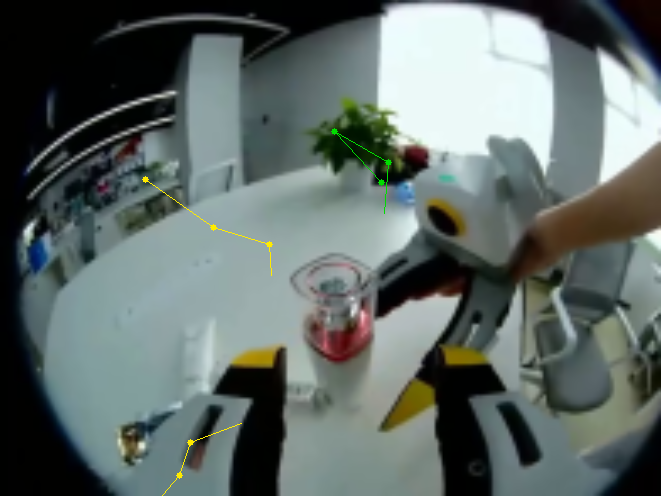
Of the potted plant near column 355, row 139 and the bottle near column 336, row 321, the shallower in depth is the bottle.
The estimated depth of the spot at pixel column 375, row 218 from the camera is fifty-nine centimetres.
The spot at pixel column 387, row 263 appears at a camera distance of eighteen centimetres.
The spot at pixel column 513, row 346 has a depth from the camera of twenty-three centimetres.
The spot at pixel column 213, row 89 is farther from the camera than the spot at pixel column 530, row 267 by one hundred forty-two centimetres.
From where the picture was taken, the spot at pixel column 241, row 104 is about two hundred forty-three centimetres away.
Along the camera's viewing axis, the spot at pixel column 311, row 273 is twelve centimetres out.
